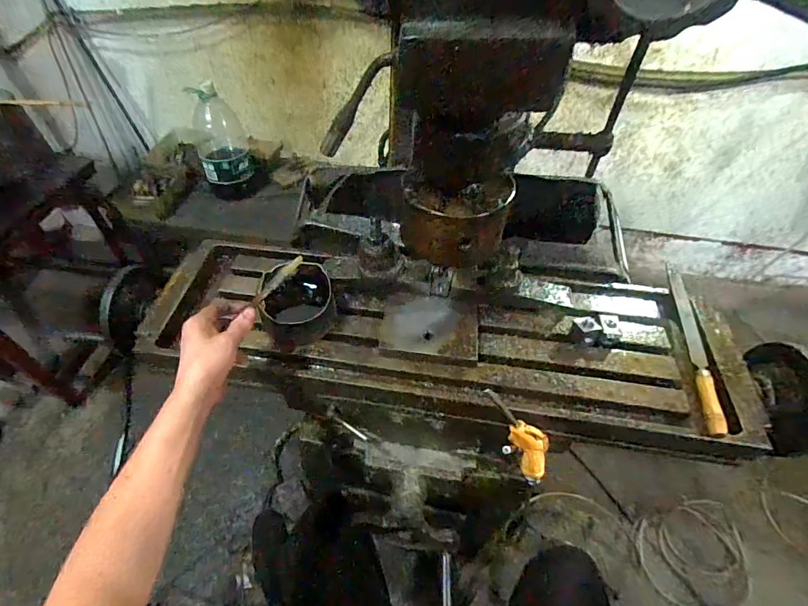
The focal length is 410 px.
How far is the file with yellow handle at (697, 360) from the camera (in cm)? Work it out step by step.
Edges: (675, 269), (720, 436)
True span ≈ 23.1 cm
Apparent span = √((720 - 675)² + (436 - 269)²) = 173 px
Distance = focal length × true span / apparent span = 410 × 23.1 / 173 = 54.7 cm
